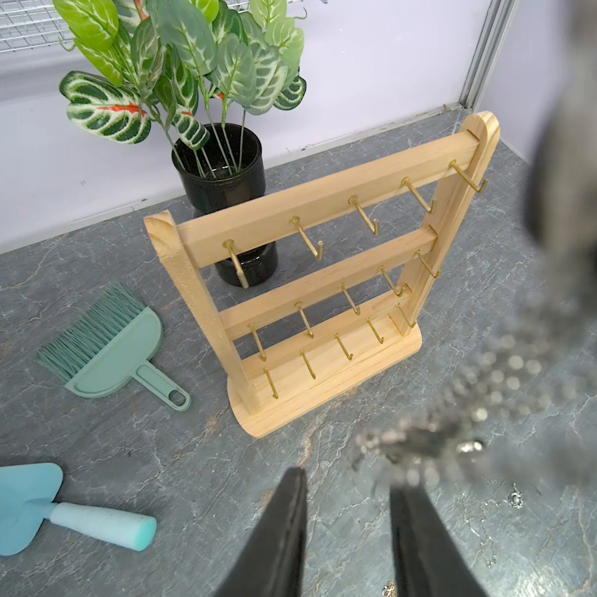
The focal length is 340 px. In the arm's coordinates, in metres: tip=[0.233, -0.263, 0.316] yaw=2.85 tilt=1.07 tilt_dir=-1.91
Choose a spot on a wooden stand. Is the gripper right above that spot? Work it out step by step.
Wooden stand: pixel (286, 380)
Going straight down, the gripper lands at: (320, 523)
Error right in the image ~ -0.043 m
Error up in the image ~ 0.130 m
Image right, in the arm's axes = (cos(yaw), sin(yaw)) = (cos(2.85), sin(2.85)) = (-0.958, 0.287)
Image up, in the arm's axes = (-sin(yaw), cos(yaw)) = (-0.287, -0.958)
Move = error right * image right + error up * image up = -0.043 * (-0.958, 0.287) + 0.130 * (-0.287, -0.958) = (0.004, -0.137) m
Target = tip + move = (0.233, -0.263) + (0.004, -0.137) = (0.237, -0.400) m
Length of the move = sqrt(0.004**2 + (-0.137)**2) = 0.137 m
Lined up (within 0.02 m)? 0.137 >= 0.02, so no
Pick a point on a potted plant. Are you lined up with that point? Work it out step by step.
Potted plant: pixel (174, 52)
Going straight down, the gripper lands at: (320, 523)
Error right in the image ~ -0.142 m
Error up in the image ~ 0.317 m
Image right, in the arm's axes = (cos(yaw), sin(yaw)) = (cos(2.85), sin(2.85)) = (-0.958, 0.287)
Image up, in the arm's axes = (-sin(yaw), cos(yaw)) = (-0.287, -0.958)
Move = error right * image right + error up * image up = -0.142 * (-0.958, 0.287) + 0.317 * (-0.287, -0.958) = (0.045, -0.344) m
Target = tip + move = (0.233, -0.263) + (0.045, -0.344) = (0.278, -0.607) m
Length of the move = sqrt(0.045**2 + (-0.344)**2) = 0.347 m
Lined up (within 0.02 m)? 0.347 >= 0.02, so no
